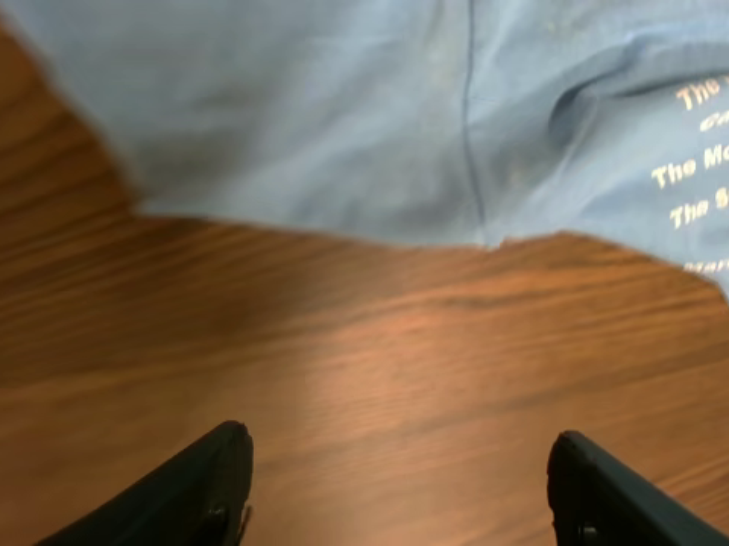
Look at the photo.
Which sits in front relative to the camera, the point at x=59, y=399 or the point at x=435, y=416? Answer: the point at x=59, y=399
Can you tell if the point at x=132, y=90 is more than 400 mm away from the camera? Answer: no
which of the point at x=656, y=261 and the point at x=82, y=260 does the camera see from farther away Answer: the point at x=656, y=261
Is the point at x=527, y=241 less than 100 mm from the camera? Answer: no
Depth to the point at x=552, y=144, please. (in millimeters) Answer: 208 mm
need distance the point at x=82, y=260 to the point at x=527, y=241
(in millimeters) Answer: 186 mm
